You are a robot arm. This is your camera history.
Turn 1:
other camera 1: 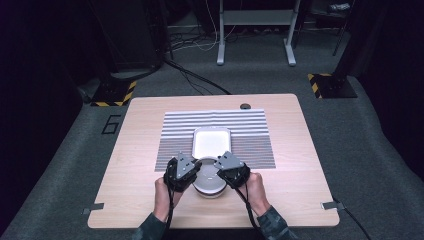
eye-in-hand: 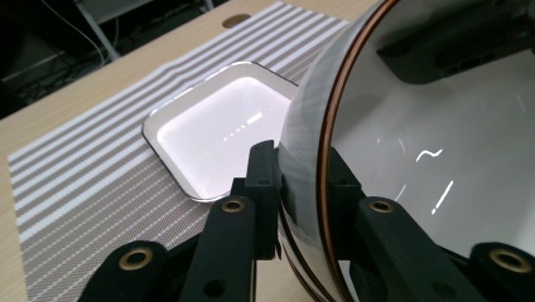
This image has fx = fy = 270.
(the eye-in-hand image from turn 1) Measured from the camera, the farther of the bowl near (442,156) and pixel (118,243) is pixel (118,243).
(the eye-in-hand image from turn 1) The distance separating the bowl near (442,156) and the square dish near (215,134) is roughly 20 centimeters.
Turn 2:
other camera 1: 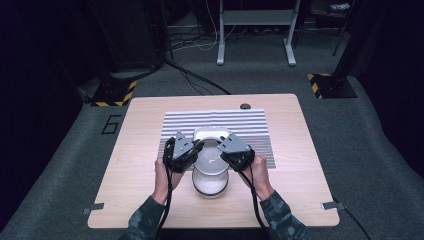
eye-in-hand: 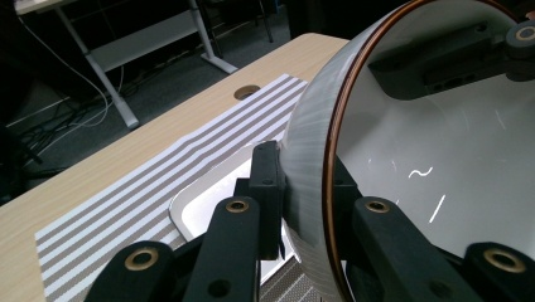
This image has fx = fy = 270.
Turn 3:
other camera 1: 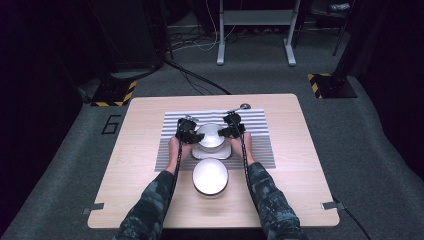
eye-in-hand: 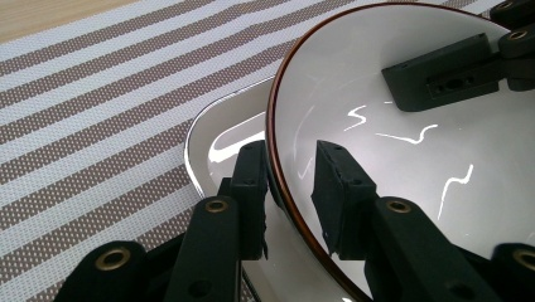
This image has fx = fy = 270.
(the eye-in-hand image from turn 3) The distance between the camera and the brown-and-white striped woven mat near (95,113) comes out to 15 centimeters.
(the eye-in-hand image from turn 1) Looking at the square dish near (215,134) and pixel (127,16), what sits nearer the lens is the square dish near (215,134).
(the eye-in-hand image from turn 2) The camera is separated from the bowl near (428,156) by 14 centimeters.
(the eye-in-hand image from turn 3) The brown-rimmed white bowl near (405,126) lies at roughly 14 centimeters from the camera.
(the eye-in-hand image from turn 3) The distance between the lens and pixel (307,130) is 12 centimeters.
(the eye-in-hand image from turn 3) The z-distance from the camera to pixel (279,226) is 12 centimeters.
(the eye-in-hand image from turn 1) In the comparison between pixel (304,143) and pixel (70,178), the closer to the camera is pixel (304,143).
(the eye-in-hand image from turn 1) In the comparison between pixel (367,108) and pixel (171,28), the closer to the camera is pixel (367,108).
